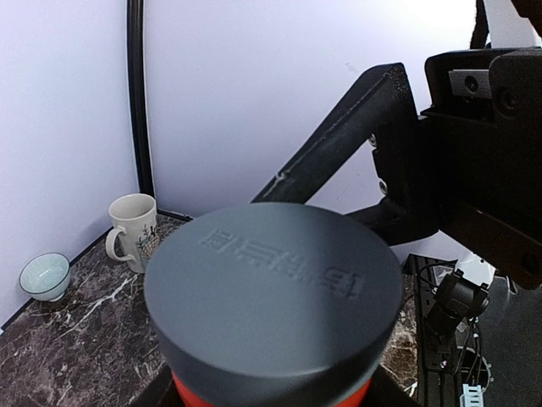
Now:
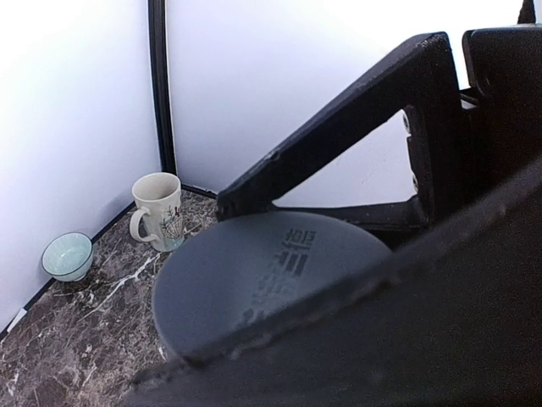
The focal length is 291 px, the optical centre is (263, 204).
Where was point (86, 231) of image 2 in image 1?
[65, 252]
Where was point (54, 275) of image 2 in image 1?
[32, 293]
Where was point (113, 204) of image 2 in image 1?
[92, 228]
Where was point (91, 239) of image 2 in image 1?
[70, 261]
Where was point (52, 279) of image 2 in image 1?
[30, 299]
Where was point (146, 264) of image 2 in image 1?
[123, 285]
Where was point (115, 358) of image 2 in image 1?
[91, 377]
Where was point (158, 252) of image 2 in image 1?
[135, 273]
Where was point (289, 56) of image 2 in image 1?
[259, 77]
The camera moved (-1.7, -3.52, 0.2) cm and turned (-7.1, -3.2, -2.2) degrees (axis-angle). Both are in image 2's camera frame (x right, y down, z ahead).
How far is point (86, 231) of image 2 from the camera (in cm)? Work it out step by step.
Match in image 1: (65, 252)
Lens distortion: too large to triangulate
Depth by eye ≈ 57.2 cm
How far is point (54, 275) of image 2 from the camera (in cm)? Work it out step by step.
Match in image 1: (32, 293)
Lens distortion: too large to triangulate
Depth by eye ≈ 41.6 cm
